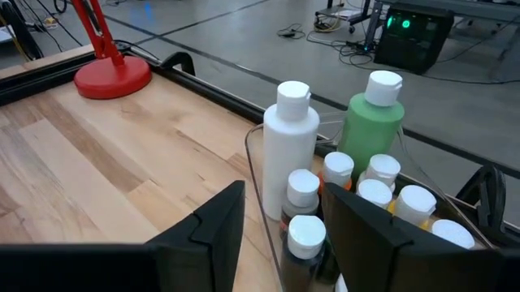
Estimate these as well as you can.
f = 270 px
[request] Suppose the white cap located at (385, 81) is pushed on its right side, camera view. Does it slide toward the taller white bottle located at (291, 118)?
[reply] yes
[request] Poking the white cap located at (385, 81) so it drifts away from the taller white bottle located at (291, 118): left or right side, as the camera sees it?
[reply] left
